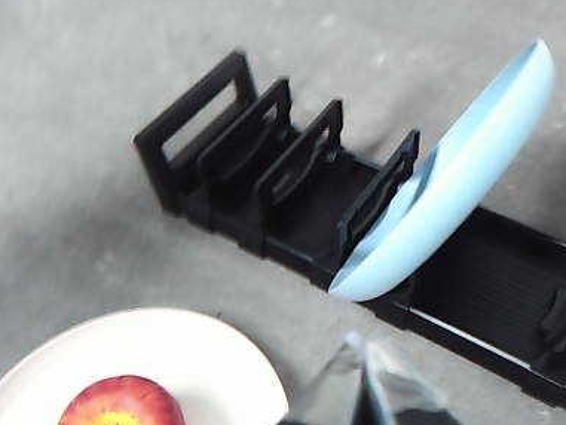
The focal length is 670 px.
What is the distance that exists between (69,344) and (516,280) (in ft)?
0.995

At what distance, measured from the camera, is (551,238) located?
455 millimetres

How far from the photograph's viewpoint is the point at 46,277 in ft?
1.715

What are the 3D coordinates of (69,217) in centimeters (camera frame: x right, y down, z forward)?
(-16.8, 0.5, 55.8)

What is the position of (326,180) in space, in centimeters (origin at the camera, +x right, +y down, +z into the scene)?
(3.5, -2.6, 53.8)

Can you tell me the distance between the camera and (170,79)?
0.650 meters

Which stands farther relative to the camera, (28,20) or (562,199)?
(28,20)

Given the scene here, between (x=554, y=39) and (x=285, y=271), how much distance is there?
352 millimetres

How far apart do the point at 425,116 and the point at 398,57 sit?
8.4cm

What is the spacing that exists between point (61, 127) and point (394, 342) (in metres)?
0.363

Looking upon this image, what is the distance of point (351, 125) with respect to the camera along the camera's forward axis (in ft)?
1.912

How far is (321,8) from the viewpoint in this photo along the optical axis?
694mm

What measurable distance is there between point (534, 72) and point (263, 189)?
0.199 metres

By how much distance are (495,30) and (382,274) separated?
392 millimetres

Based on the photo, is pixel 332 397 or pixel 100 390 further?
pixel 100 390

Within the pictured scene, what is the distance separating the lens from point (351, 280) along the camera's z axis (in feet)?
1.178

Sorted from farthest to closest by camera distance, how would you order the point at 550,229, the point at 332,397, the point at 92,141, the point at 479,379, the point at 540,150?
the point at 92,141, the point at 540,150, the point at 550,229, the point at 479,379, the point at 332,397

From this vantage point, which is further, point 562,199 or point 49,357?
point 562,199

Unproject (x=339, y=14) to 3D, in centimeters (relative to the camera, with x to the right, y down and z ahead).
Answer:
(5.8, -20.2, 68.4)

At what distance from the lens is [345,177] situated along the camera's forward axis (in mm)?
538

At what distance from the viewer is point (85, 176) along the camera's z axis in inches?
22.98

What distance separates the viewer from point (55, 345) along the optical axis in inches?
17.84

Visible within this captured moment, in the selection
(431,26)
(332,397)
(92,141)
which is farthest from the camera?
(431,26)
